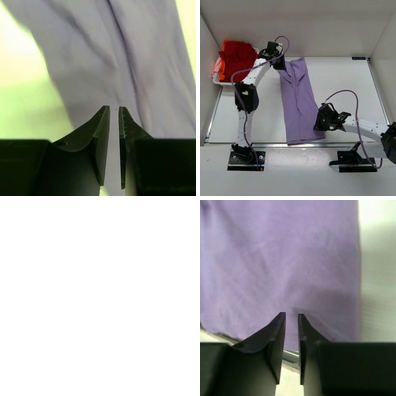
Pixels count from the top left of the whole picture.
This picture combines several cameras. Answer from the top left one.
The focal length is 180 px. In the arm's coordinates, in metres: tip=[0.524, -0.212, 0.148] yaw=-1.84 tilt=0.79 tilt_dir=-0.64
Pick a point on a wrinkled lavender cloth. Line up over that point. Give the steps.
Wrinkled lavender cloth: at (114, 46)
Where the gripper would land: (87, 88)
Offset right in the image ~ 0.041 m
Offset up in the image ~ 0.061 m
Image right, in the arm's axes = (cos(yaw), sin(yaw)) = (cos(-1.84), sin(-1.84)) = (-0.266, -0.964)
Image up, in the arm's axes = (-sin(yaw), cos(yaw)) = (0.964, -0.266)
Move = offset right * image right + offset up * image up = 0.041 * (-0.266, -0.964) + 0.061 * (0.964, -0.266) = (0.048, -0.056) m
New position = tip + move = (0.524, -0.212) + (0.048, -0.056) = (0.572, -0.268) m
Length of the move = sqrt(0.048**2 + (-0.056)**2) = 0.074 m
Already lined up (within 0.02 m)? 0.074 >= 0.02, so no
